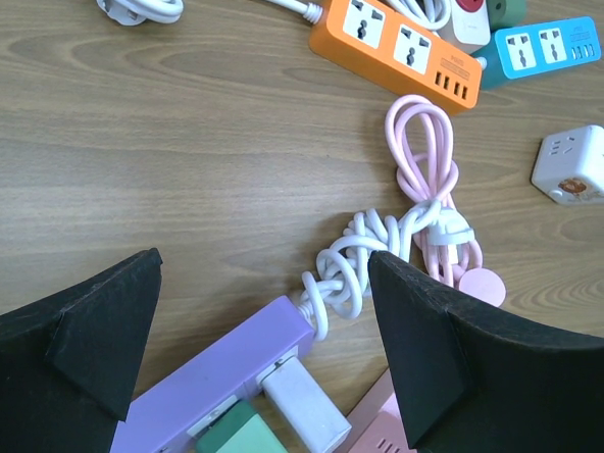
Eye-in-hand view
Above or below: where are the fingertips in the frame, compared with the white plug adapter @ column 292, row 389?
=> Above.
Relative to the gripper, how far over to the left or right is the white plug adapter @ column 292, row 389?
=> 1.3 centimetres to the right.
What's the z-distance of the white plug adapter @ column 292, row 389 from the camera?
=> 25.2 centimetres.
